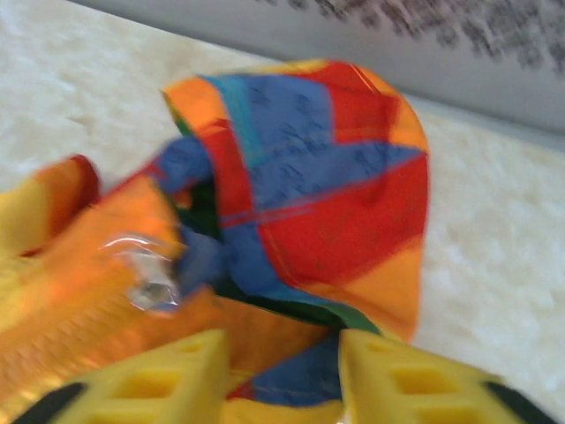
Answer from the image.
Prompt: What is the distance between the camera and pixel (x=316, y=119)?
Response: 22 centimeters

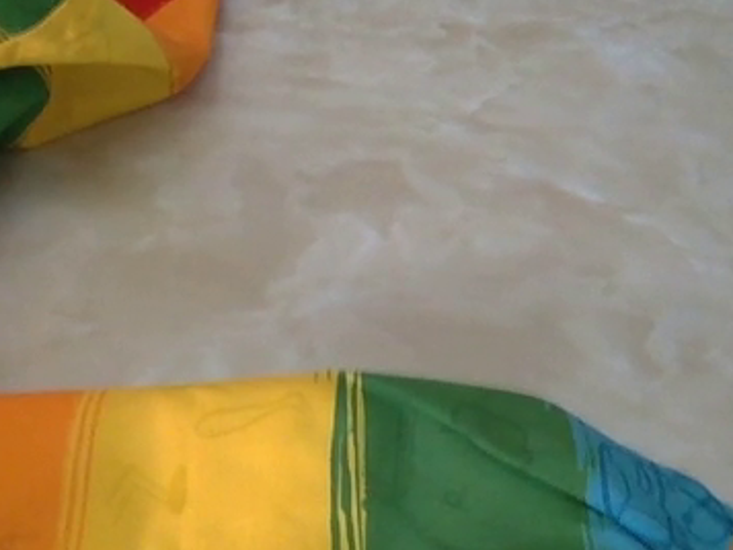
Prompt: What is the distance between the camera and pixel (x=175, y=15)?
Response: 29 centimeters

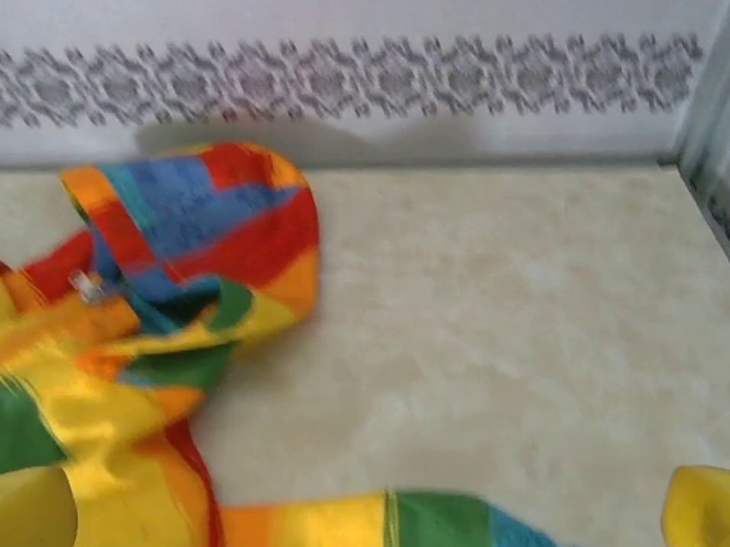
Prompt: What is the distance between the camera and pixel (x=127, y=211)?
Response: 43 centimeters

